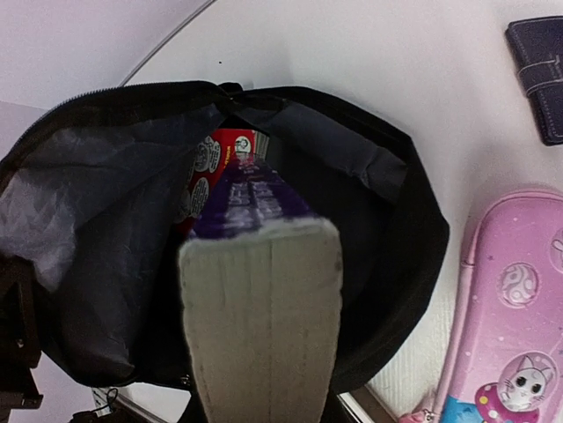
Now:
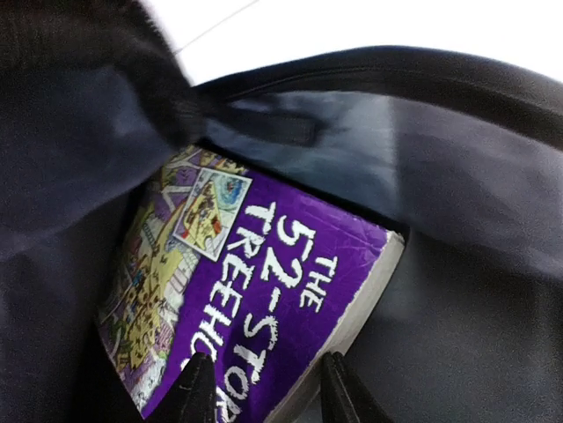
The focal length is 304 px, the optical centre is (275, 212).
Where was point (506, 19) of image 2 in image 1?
[285, 20]
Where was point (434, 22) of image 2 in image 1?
[256, 32]
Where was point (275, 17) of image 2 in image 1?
[190, 41]
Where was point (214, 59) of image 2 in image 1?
[162, 72]
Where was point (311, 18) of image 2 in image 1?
[207, 40]
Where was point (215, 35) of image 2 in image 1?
[159, 56]
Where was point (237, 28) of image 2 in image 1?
[171, 50]
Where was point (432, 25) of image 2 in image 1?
[255, 34]
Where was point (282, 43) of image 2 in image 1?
[195, 57]
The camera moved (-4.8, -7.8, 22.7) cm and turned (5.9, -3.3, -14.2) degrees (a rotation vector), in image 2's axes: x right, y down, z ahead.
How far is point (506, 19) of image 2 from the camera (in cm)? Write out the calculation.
In image 1: (285, 20)
Lens distortion: too large to triangulate
Depth by eye ≈ 11.4 cm
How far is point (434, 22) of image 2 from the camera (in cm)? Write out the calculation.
In image 1: (256, 32)
Lens distortion: too large to triangulate
Depth by eye ≈ 14.5 cm
